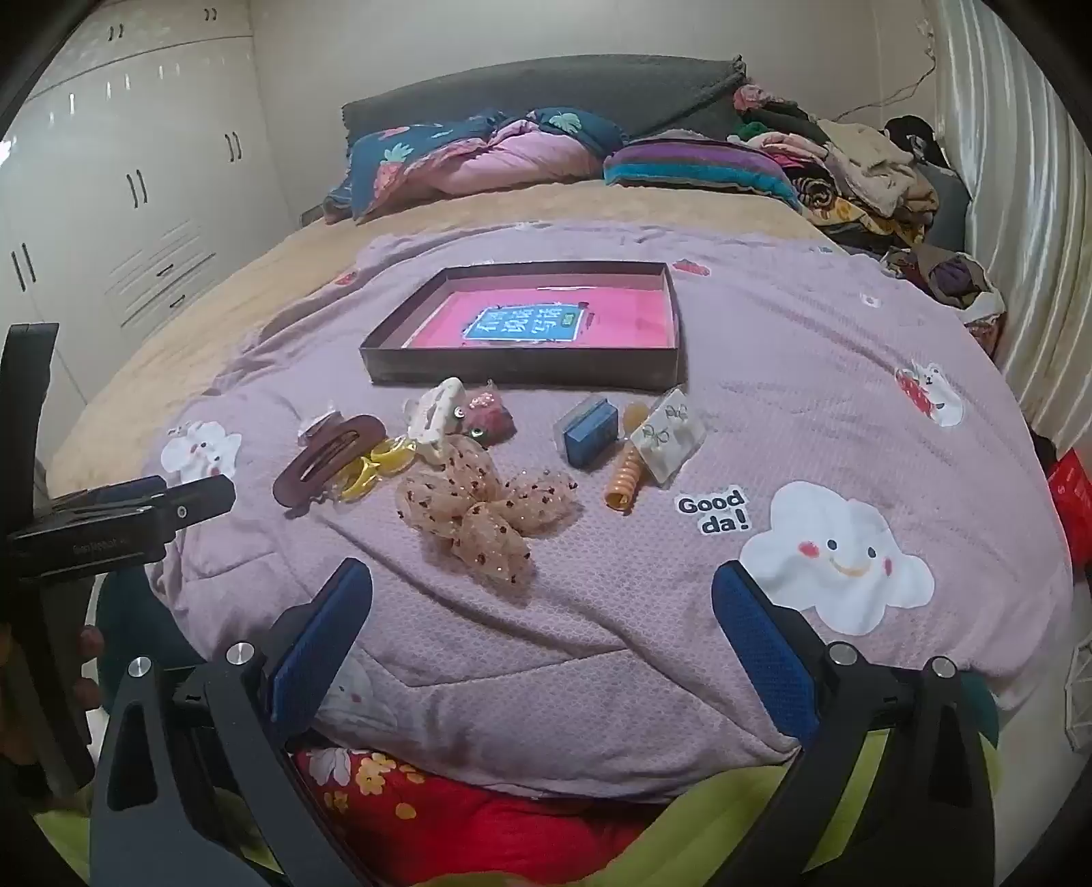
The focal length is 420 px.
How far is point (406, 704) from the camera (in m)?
0.222
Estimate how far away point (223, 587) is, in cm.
25.0
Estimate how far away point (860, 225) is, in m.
1.138
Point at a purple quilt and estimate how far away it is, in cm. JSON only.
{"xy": [785, 383], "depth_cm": 32.6}
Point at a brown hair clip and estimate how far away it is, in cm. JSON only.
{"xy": [328, 459], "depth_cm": 29.9}
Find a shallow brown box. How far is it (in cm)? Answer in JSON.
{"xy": [526, 376], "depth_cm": 36.1}
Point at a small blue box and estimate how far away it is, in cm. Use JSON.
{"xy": [587, 430], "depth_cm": 28.2}
